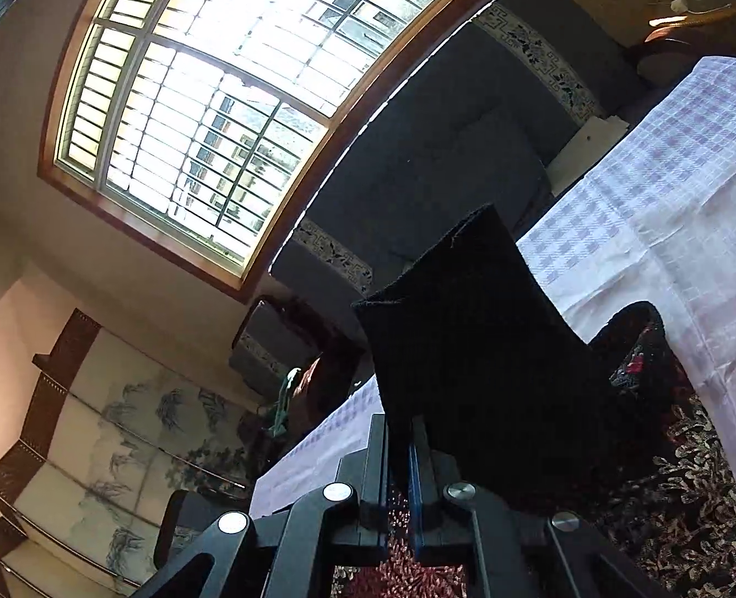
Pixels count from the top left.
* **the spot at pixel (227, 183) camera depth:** 1.6 m.
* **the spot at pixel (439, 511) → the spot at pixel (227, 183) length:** 1.8 m.
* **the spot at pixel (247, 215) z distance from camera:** 1.7 m.
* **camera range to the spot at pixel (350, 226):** 1.2 m.
